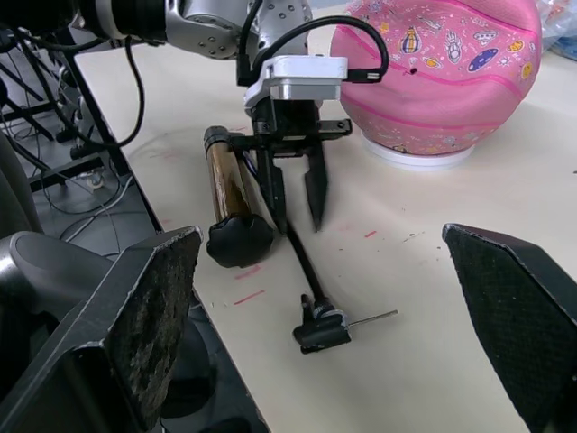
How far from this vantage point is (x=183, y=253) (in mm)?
86

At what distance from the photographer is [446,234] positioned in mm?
102

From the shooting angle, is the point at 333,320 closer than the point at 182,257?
No

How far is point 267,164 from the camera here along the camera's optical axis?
0.276 meters

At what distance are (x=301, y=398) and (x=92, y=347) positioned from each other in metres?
0.142

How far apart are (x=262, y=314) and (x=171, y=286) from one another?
0.464 ft

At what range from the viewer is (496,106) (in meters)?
0.260

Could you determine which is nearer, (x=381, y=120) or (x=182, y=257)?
(x=182, y=257)

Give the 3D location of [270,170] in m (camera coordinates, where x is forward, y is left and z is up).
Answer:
(0.275, 0.016, 0.034)

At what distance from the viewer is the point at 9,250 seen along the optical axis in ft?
1.031

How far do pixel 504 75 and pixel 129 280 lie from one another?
282 millimetres

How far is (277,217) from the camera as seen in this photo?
266 mm

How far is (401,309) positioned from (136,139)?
0.340 metres

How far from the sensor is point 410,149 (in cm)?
30.9

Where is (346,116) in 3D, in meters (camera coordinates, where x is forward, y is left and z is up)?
(0.408, -0.064, 0.112)

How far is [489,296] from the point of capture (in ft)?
0.265

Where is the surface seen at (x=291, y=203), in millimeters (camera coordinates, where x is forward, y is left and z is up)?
(290, 0, 8)

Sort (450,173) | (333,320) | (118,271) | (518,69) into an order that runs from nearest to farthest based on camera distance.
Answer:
(118,271) → (333,320) → (518,69) → (450,173)

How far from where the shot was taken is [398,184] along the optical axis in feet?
1.010

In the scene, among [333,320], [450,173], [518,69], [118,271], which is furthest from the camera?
[450,173]

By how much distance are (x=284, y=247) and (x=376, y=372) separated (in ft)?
0.347

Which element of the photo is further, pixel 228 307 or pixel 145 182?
pixel 145 182

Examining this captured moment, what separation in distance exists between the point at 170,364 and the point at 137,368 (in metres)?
0.015
